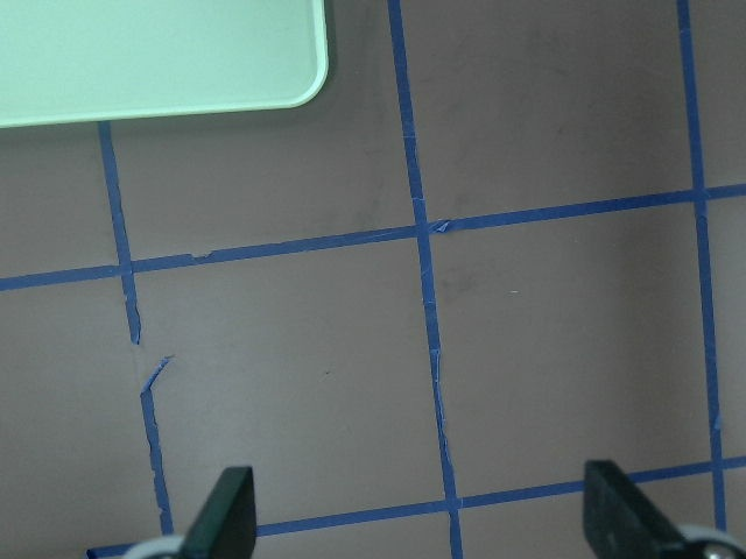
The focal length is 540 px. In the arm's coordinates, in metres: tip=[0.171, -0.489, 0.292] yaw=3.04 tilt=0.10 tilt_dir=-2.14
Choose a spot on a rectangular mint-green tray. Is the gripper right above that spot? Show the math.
Rectangular mint-green tray: at (78, 58)
Going straight down, the gripper lands at: (377, 344)
Gap right in the image: about -0.231 m
Gap up in the image: about 0.233 m
Image right, in the arm's axes = (cos(yaw), sin(yaw)) = (cos(3.04), sin(3.04)) = (-0.995, 0.101)
Image up, in the arm's axes = (-sin(yaw), cos(yaw)) = (-0.101, -0.995)
Move = gap right * image right + gap up * image up = -0.231 * (-0.995, 0.101) + 0.233 * (-0.101, -0.995) = (0.206, -0.255) m
New position = tip + move = (0.171, -0.489) + (0.206, -0.255) = (0.377, -0.744) m
Length of the move = sqrt(0.206^2 + (-0.255)^2) = 0.328 m
Lined up (within 0.02 m)? 0.328 >= 0.02, so no
